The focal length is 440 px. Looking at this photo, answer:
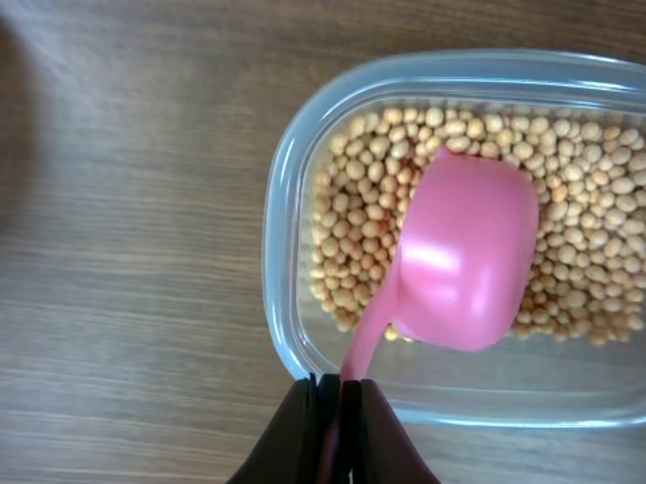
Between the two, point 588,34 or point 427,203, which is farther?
point 588,34

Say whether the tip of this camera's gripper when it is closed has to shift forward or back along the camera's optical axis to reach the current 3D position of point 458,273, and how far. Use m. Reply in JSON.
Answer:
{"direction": "forward", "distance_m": 0.061}

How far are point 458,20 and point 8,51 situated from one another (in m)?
0.190

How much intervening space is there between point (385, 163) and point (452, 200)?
1.43 inches

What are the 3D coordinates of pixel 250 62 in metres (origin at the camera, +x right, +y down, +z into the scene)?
(-0.031, -0.077, 0.187)

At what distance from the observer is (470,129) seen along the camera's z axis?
172 millimetres

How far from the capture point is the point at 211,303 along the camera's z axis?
21.7cm

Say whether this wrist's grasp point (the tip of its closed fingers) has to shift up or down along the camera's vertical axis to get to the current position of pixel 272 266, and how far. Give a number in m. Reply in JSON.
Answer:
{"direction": "up", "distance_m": 0.027}

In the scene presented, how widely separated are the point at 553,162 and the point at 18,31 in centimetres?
22.8

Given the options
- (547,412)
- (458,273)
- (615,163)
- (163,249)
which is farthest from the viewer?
(547,412)

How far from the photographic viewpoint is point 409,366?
0.736 feet

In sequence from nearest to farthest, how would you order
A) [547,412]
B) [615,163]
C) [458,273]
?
[458,273] < [615,163] < [547,412]

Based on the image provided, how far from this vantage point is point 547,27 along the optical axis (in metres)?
0.182

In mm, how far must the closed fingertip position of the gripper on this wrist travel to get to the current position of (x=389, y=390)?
144

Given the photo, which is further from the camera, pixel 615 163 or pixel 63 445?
pixel 63 445

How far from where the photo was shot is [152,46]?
0.608 ft

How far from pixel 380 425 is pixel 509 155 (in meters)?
0.140

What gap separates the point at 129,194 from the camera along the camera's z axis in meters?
0.202

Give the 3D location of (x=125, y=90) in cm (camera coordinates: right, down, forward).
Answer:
(-8.5, -6.5, 19.0)

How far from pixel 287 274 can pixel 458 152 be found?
3.51 inches

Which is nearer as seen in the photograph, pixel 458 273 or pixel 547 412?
pixel 458 273

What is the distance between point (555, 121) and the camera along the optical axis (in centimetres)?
17.3

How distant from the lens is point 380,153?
0.592 ft

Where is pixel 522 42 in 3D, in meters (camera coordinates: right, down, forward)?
(0.086, -0.086, 0.184)

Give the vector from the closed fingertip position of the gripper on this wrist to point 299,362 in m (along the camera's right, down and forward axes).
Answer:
(-0.010, 0.005, 0.049)

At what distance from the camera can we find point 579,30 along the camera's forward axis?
18.2 centimetres

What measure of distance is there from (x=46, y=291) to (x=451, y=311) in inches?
7.50
